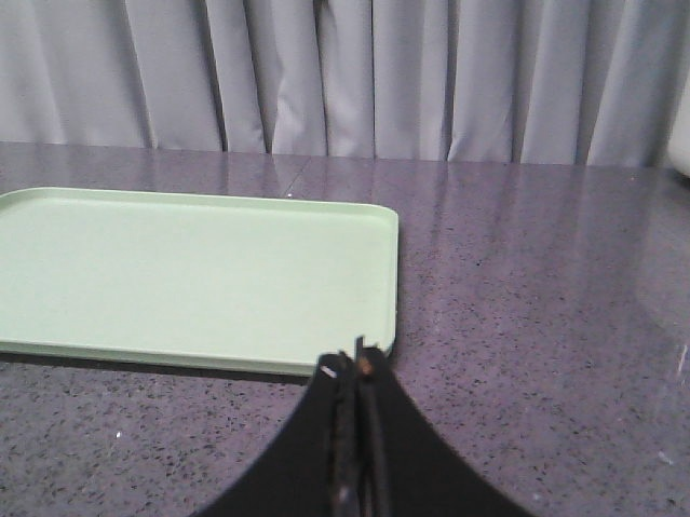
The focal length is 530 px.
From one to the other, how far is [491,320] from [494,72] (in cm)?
45.0

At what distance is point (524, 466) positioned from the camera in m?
0.226

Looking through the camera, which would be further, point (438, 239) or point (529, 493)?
point (438, 239)

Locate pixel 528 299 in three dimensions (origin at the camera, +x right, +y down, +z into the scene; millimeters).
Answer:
(124, 28, 363)

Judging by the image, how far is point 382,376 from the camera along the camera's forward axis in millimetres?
99

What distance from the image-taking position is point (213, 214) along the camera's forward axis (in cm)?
50.3

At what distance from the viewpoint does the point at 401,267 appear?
408 mm

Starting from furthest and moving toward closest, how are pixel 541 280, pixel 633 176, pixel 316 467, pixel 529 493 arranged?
pixel 633 176 → pixel 541 280 → pixel 529 493 → pixel 316 467

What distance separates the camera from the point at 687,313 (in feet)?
1.146

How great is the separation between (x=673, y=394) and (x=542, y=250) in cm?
18.5

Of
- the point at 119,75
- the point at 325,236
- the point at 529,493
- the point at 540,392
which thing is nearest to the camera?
the point at 529,493

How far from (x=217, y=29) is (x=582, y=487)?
0.679m

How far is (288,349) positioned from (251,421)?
59 mm

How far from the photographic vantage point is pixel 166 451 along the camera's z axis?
0.755 feet

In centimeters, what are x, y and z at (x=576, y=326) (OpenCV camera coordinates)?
(14.2, 4.2, 33.1)

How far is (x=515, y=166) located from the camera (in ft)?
2.330

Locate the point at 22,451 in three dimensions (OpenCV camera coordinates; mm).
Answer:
(-137, 82, 229)

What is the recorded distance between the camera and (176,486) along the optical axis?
214mm

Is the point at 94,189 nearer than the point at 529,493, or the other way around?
the point at 529,493

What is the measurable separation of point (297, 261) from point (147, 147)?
0.473 metres

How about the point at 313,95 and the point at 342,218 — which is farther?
the point at 313,95

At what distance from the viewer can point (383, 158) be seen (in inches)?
29.28
